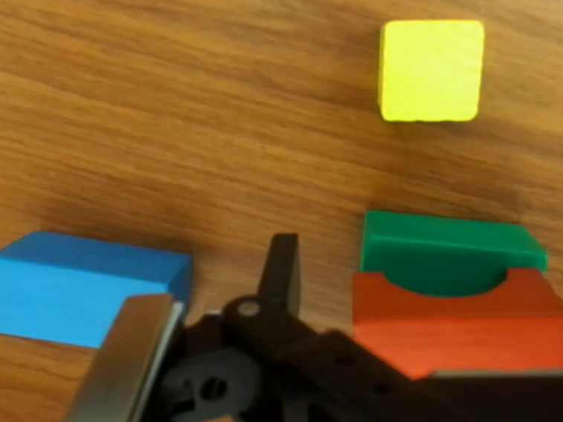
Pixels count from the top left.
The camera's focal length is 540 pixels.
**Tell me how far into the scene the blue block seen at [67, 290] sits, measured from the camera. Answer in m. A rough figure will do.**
0.19 meters.

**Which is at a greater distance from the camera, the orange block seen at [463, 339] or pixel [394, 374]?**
The orange block seen at [463, 339].

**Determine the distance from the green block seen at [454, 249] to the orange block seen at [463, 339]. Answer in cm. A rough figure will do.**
3 centimeters.

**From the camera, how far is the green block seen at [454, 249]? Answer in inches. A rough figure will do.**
7 inches.

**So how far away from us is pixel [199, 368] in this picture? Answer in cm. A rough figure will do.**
11 centimeters.

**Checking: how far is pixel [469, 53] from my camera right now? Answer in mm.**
155 millimeters.

